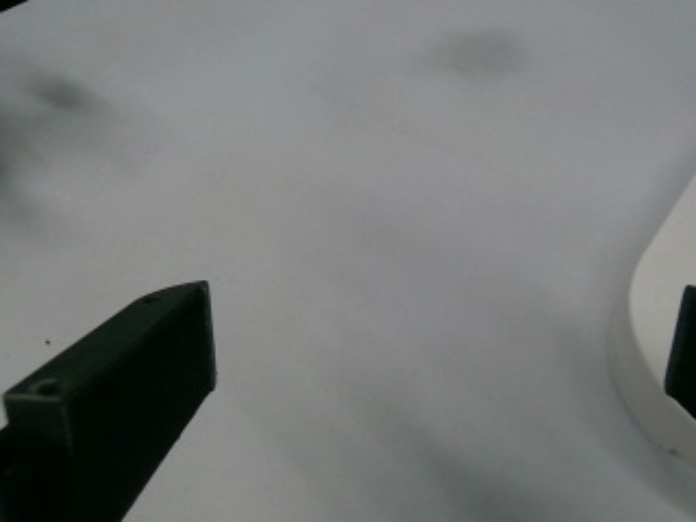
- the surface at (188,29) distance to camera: 390 millimeters
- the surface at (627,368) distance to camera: 150 millimeters
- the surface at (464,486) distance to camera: 154 millimeters
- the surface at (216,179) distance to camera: 273 millimeters
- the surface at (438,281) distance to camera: 203 millimeters
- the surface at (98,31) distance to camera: 418 millimeters
